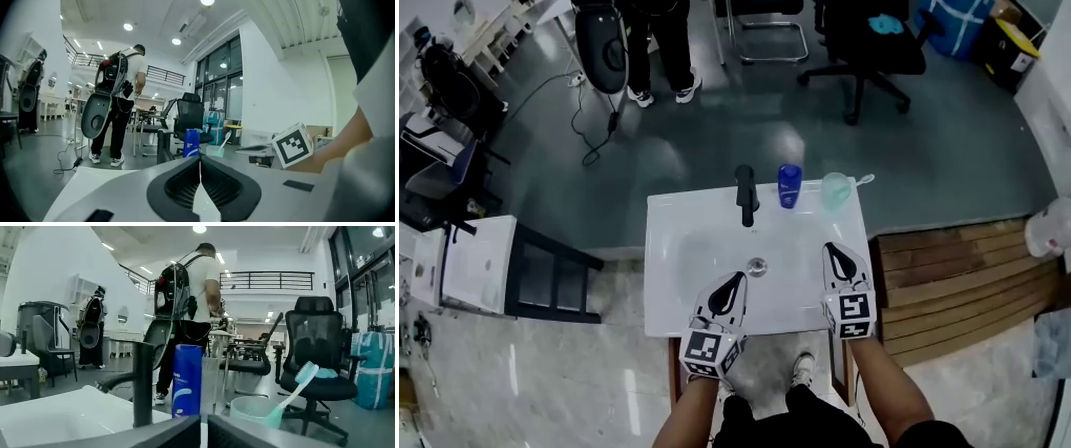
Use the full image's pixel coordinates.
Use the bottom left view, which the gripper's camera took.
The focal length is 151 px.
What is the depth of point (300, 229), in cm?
441.7
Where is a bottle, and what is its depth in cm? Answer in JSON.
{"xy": [187, 380], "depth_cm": 23.6}
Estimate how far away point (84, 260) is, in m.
2.668
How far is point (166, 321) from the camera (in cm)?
118.3
